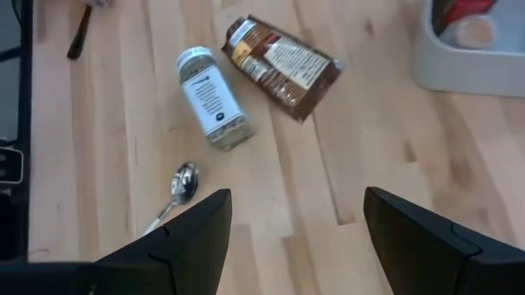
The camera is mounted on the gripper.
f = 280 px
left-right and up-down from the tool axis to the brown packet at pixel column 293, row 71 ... 0.3 in to the right, 1.3 in up
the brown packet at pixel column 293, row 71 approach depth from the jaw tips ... 8.9 in
